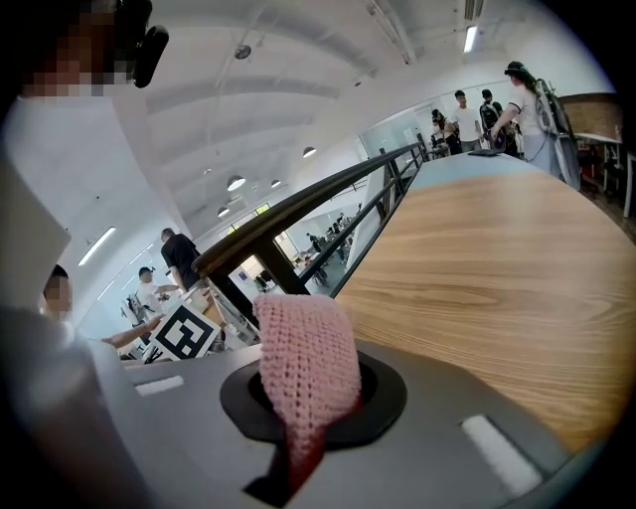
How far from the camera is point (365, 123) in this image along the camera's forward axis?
3.871 m

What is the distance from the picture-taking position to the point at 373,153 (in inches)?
179.28

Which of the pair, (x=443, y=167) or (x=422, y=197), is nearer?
(x=422, y=197)

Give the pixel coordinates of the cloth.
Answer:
(307, 364)

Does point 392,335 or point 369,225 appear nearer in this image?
point 392,335

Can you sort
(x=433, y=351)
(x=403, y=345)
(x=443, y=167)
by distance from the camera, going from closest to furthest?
(x=433, y=351), (x=403, y=345), (x=443, y=167)

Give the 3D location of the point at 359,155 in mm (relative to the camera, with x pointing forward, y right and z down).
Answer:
(4804, 1504, -3779)

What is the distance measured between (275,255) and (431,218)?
1.765ft

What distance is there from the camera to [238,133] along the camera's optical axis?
310.2 cm

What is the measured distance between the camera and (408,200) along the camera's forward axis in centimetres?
67.6

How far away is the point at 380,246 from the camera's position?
1.548 feet

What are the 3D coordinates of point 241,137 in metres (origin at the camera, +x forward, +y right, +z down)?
(3.319, -2.173, -3.429)

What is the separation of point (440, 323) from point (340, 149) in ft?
21.040

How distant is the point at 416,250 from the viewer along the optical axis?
362 mm

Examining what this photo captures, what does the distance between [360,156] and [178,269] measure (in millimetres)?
6092

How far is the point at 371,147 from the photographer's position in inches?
174.36

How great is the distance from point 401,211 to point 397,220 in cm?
9.0

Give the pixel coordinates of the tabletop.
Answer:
(498, 258)

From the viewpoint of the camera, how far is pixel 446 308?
0.202 meters
